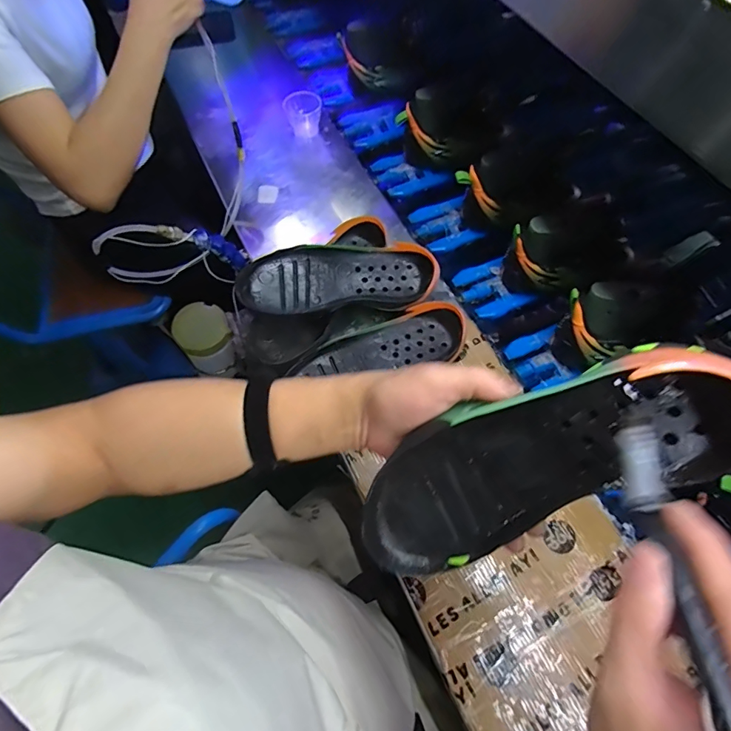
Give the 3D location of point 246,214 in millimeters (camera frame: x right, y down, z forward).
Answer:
(-192, -242, 720)

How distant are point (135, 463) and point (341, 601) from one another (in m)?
0.237

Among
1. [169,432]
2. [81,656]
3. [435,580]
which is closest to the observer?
[81,656]

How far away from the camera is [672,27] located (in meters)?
0.756

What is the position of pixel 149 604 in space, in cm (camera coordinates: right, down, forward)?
(-12.2, 13.4, 25.2)

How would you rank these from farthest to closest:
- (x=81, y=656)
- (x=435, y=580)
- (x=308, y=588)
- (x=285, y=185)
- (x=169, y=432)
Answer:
1. (x=285, y=185)
2. (x=435, y=580)
3. (x=308, y=588)
4. (x=169, y=432)
5. (x=81, y=656)

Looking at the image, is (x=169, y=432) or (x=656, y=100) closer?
(x=169, y=432)

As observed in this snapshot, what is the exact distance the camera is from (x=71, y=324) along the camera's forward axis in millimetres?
951

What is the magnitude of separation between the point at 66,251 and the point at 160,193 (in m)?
0.276

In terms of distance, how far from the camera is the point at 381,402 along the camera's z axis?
32.3 cm

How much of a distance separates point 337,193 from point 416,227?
5.60 inches

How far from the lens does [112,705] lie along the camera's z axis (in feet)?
0.589

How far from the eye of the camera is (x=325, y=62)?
0.990 m

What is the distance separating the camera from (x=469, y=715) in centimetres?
42.1

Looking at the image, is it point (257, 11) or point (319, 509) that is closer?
point (319, 509)

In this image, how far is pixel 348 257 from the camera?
60.1cm

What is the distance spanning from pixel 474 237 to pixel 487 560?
1.630ft

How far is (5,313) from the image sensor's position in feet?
3.825

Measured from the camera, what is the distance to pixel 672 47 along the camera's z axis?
0.764 m

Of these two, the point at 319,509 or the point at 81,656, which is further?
the point at 319,509

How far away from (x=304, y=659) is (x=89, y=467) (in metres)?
0.199

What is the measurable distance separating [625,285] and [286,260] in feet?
1.372

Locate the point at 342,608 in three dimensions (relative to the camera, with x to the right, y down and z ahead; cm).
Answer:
(-2.2, 23.0, 42.5)
